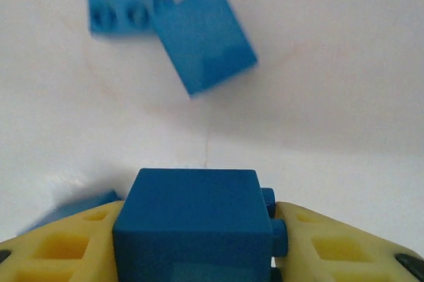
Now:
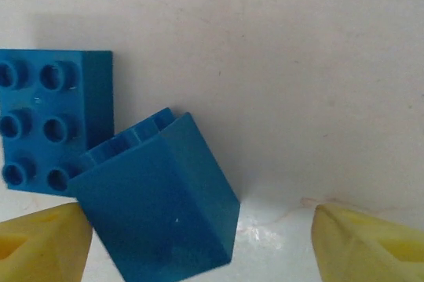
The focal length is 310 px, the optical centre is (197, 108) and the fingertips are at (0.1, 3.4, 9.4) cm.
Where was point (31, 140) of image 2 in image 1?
out of view
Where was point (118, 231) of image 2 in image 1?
[181, 50]
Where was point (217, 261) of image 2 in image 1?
[245, 63]
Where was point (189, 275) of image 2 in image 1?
[224, 77]
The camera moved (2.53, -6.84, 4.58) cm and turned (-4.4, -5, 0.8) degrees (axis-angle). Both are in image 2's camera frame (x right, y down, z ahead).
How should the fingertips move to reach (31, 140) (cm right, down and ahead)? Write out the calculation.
Same point in image 1: out of view, so can't triangulate
Depth by eye ≈ 9.9 cm
Right of the camera = (x - centre x) * depth / focal length = (31 - 197) * 9.9 / 310 = -5.3 cm
Down from the camera = (y - centre y) * depth / focal length = (140 - 108) * 9.9 / 310 = 1.0 cm
From the fingertips = (right, down, depth) - fingertips = (-5.3, 1.0, 9.9) - (0.1, 3.4, 9.4) = (-5.4, -2.4, 0.5) cm
Would closing now pinch that exact spot? no
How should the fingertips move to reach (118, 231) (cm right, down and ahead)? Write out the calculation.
Same point in image 1: (181, 50)
Lens distortion: small
With the camera's turn undone = (181, 50) rotated by (4.4, 5, -0.8) degrees = (207, 25)
Disparity in y = 25 - 231 = -206 px
Pixels from centre = 25 - 108 = -83 px
Depth = (focal length * move down - pixels from centre * move ahead) / disparity = (310 * (-6.84) - (-83) * 4.58) / (-206) = (-2120.4 - (-380.14)) / (-206) = -1740.26 / (-206) = 8.4 cm
Right of the camera = (x - centre x) * depth / focal length = (118 - 197) * 8.4 / 310 = -2.1 cm
Down from the camera = (y - centre y) * depth / focal length = (231 - 108) * 8.4 / 310 = 3.3 cm
From the fingertips = (right, down, depth) - fingertips = (-2.1, 3.3, 8.4) - (0.1, 3.4, 9.4) = (-2.2, -0.1, -1.0) cm
Would closing now pinch that exact spot? maybe
